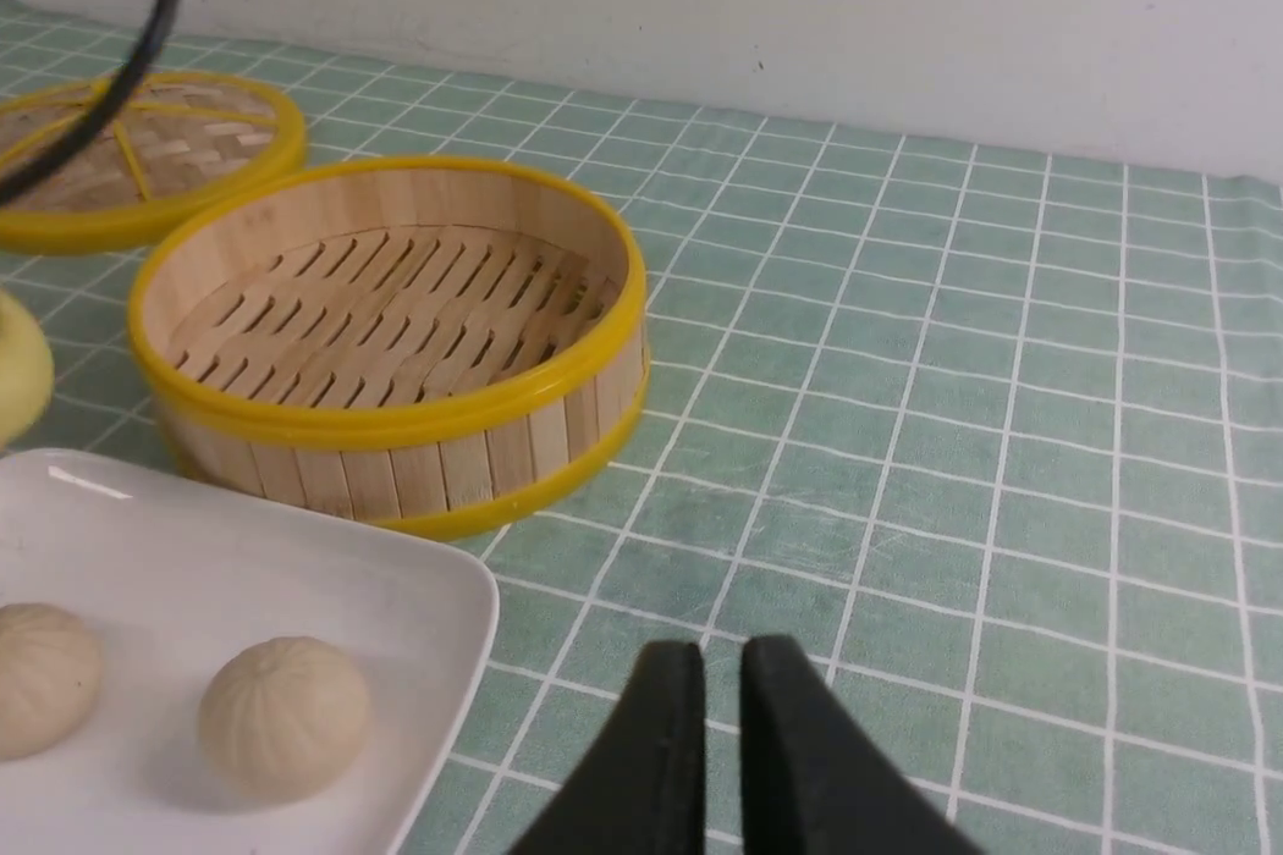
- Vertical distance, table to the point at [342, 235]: 0.036 m
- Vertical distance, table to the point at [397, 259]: 0.031 m
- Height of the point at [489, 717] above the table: 0.000 m
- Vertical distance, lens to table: 0.324 m
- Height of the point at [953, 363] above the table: 0.000 m
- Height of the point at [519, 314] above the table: 0.031 m
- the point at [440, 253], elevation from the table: 0.032 m
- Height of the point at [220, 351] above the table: 0.033 m
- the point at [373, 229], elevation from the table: 0.035 m
